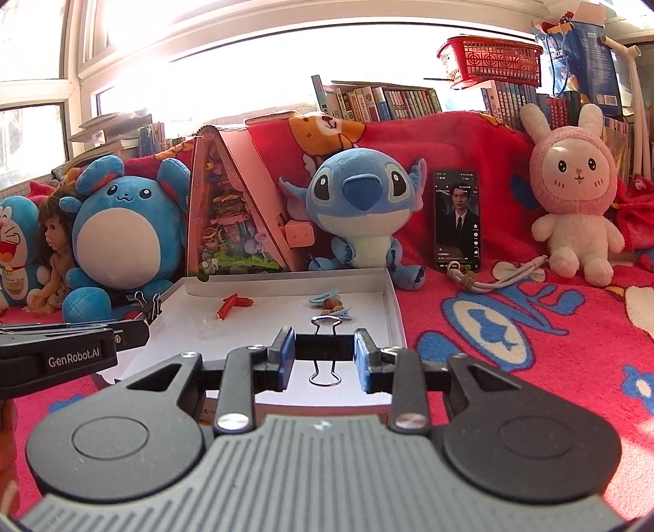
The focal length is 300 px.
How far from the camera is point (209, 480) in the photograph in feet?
0.126

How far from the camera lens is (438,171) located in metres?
0.454

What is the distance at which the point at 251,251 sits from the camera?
1.368 ft

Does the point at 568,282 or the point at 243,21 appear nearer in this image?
the point at 568,282

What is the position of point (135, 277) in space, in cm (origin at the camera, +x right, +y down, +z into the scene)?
(-28.1, 2.5, 39.4)

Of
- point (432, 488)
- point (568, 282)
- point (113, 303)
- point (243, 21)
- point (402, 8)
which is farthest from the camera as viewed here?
point (243, 21)

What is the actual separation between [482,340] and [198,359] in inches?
11.19

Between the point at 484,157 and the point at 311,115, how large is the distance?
11.61 inches

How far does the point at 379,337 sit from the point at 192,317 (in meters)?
0.239

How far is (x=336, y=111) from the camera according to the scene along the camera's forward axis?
19.79 inches

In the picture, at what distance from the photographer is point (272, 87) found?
63.0 cm

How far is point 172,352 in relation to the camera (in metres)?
0.303

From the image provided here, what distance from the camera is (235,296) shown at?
0.391m

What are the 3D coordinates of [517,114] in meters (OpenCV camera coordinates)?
(0.358, -0.270, 0.433)

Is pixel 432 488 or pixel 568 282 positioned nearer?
pixel 432 488

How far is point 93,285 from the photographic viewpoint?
1.261ft

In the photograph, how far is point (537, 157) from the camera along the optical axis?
1.256 feet

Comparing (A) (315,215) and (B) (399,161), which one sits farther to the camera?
(B) (399,161)

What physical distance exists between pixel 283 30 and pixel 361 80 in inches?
11.16

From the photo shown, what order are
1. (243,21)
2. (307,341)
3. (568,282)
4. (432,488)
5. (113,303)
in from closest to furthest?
1. (432,488)
2. (307,341)
3. (568,282)
4. (113,303)
5. (243,21)

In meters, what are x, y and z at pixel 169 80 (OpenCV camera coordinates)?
(-0.412, -0.481, 0.635)

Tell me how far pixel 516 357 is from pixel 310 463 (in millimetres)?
284

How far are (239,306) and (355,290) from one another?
6.09 inches
